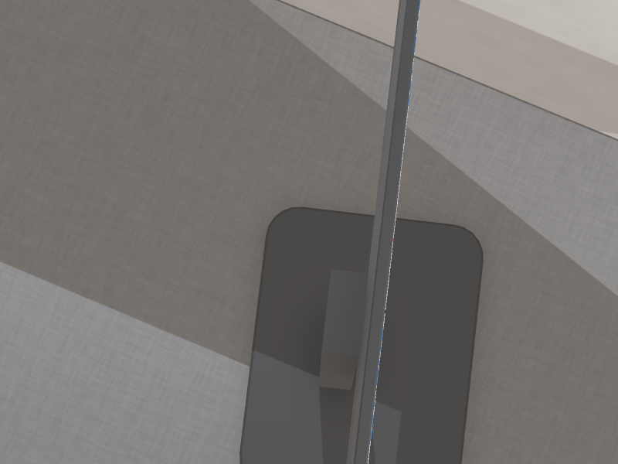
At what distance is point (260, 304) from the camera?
6.210ft

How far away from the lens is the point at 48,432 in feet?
6.193

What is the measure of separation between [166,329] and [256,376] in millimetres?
80

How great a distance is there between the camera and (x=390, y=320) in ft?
6.204

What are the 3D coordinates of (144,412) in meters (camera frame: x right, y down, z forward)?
(-0.127, 0.139, 1.890)

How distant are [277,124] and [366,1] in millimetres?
496

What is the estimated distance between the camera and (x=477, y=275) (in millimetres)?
1896

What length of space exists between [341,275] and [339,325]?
0.108 feet

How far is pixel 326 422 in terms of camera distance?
1879 mm

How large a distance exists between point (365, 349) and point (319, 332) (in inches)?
17.46

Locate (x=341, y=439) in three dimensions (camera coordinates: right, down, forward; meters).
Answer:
(0.025, 0.159, 1.877)

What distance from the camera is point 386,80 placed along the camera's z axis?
192.9 centimetres

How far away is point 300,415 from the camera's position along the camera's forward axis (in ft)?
6.168

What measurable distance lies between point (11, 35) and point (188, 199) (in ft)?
0.629

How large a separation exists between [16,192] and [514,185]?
1.277 ft

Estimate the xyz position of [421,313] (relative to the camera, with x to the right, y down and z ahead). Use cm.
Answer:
(8.7, 6.3, 189.2)

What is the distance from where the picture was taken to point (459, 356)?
1887 millimetres

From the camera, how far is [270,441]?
187.7 cm
